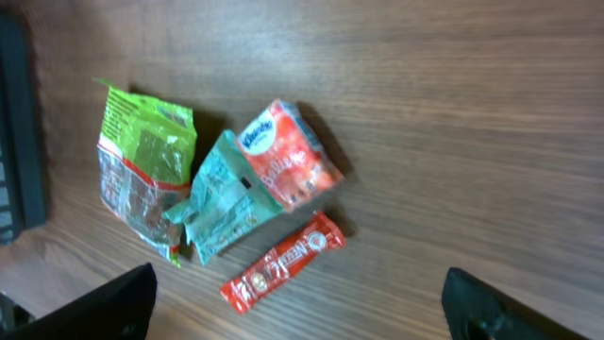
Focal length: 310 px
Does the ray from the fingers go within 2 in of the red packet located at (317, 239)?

No

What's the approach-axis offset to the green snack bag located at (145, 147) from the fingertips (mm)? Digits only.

203

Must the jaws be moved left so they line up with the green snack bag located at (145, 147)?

Yes

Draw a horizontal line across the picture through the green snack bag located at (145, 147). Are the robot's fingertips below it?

Yes

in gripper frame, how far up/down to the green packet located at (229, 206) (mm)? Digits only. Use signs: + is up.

-59

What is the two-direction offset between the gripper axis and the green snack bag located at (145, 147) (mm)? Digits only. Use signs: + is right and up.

[-149, -32]

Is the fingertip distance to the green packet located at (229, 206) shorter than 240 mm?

Yes

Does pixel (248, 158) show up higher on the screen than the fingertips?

Yes

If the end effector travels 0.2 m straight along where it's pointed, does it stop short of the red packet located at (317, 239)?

No

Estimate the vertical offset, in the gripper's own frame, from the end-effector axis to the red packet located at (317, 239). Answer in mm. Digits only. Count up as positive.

-75

